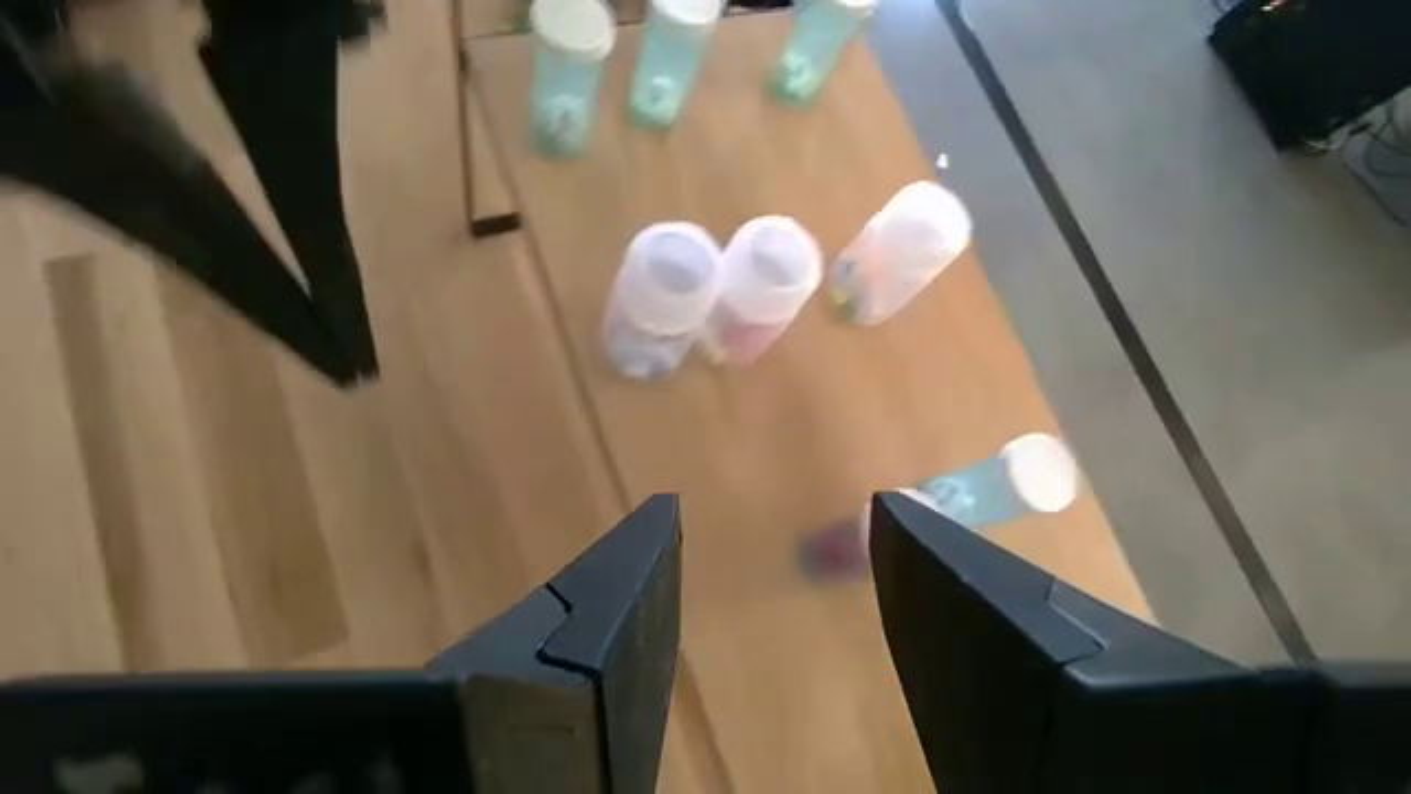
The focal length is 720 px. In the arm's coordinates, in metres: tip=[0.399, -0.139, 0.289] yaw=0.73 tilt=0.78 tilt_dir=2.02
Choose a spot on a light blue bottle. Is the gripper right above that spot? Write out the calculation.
Light blue bottle: pixel (677, 58)
Spot straight below the gripper: (587, 639)
Error right in the picture ≈ -0.001 m
Error up in the picture ≈ 0.197 m
Picture right, in the arm's axes = (cos(yaw), sin(yaw)) = (cos(0.73), sin(0.73)) = (0.745, 0.667)
Picture up, in the arm's axes = (-sin(yaw), cos(yaw)) = (-0.667, 0.745)
Move = error right · picture right + error up · picture up = -0.001 · (0.745, 0.667) + 0.197 · (-0.667, 0.745) = (-0.132, 0.146) m
Target = tip + move = (0.399, -0.139) + (-0.132, 0.146) = (0.267, 0.007) m
Length of the move = √((-0.132)² + 0.146²) = 0.197 m
Lined up (within 0.02 m)? 0.197 ≥ 0.02, so no
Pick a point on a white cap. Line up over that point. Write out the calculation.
White cap: pixel (772, 252)
Spot straight below the gripper: (587, 639)
Error right in the picture ≈ 0.030 m
Error up in the picture ≈ 0.106 m
Picture right, in the arm's axes = (cos(yaw), sin(yaw)) = (cos(0.73), sin(0.73)) = (0.745, 0.667)
Picture up, in the arm's axes = (-sin(yaw), cos(yaw)) = (-0.667, 0.745)
Move = error right · picture right + error up · picture up = 0.030 · (0.745, 0.667) + 0.106 · (-0.667, 0.745) = (-0.048, 0.099) m
Target = tip + move = (0.399, -0.139) + (-0.048, 0.099) = (0.351, -0.040) m
Length of the move = √((-0.048)² + 0.099²) = 0.110 m
Lined up before the move (within 0.02 m)? 0.110 ≥ 0.02, so no
